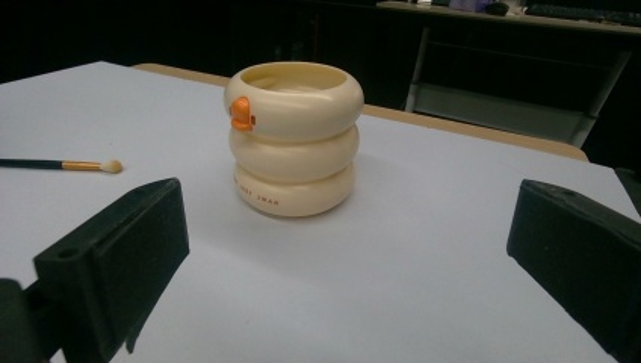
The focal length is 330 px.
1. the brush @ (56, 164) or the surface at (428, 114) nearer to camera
brush @ (56, 164)
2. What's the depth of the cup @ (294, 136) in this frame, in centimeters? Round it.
21
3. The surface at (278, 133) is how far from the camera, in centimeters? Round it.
21
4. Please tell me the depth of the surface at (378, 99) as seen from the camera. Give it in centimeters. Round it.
173
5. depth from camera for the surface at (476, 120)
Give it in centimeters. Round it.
161
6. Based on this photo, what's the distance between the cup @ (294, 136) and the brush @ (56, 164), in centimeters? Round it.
24
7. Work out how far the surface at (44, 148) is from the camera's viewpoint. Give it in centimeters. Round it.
33
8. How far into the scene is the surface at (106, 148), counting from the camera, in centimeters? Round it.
34
